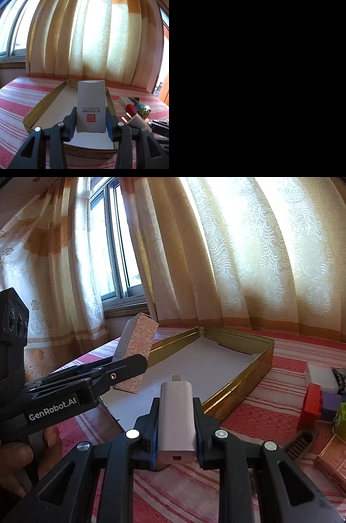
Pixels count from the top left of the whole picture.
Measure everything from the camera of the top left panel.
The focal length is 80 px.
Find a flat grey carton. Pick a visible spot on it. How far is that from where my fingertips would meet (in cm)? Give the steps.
Where the fingertips would meet: at (90, 109), depth ~ 13.1 cm
Flat grey carton: at (91, 104), depth ~ 10.5 cm
Forward = object depth - fingertip depth = 10.5 - 13.1 = -2.6 cm
Right of the fingertips ~ 0.1 cm
Down from the fingertips ~ -1.4 cm
Distance = sqrt(forward**2 + right**2 + down**2) = sqrt((-2.6)**2 + 0.1**2 + (-1.4)**2) = 3.0 cm
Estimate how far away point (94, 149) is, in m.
0.092
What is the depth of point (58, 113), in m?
0.209
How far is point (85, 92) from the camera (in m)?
0.112
